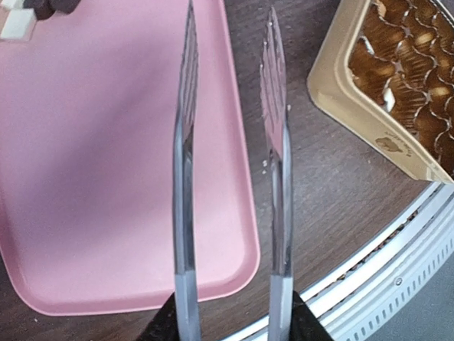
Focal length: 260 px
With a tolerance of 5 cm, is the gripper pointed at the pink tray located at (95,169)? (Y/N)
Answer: N.
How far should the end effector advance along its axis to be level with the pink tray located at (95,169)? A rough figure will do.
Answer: The pink tray located at (95,169) is 10 cm ahead.
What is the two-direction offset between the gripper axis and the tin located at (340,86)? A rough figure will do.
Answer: The alignment correction needed for the tin located at (340,86) in the gripper's own frame is 7 cm to the right and 7 cm up.
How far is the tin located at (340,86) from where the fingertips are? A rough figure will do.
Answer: My estimate: 15 cm.
